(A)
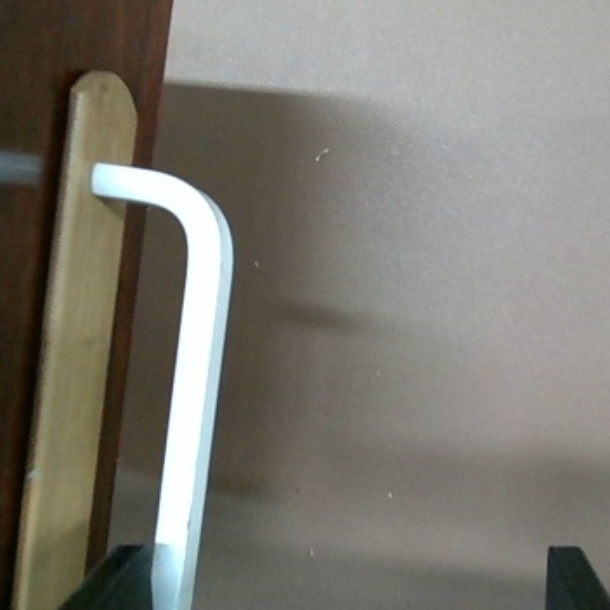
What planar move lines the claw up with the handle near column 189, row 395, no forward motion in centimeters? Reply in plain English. The planar move that aligns the end effector with the handle near column 189, row 395 is 3.5 cm left and 4.5 cm up.
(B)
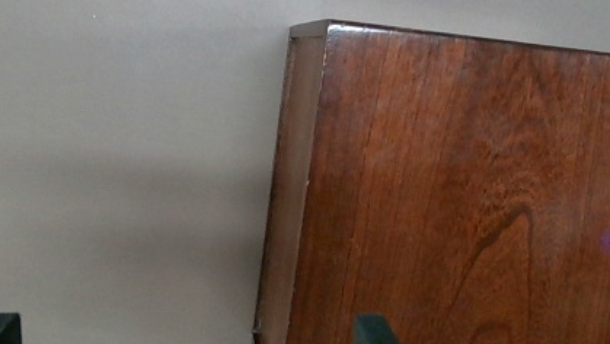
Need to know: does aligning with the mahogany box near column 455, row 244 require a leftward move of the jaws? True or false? false
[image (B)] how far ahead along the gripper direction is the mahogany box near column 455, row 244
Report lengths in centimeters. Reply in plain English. The axial distance from the jaws to the mahogany box near column 455, row 244 is 23.4 cm.
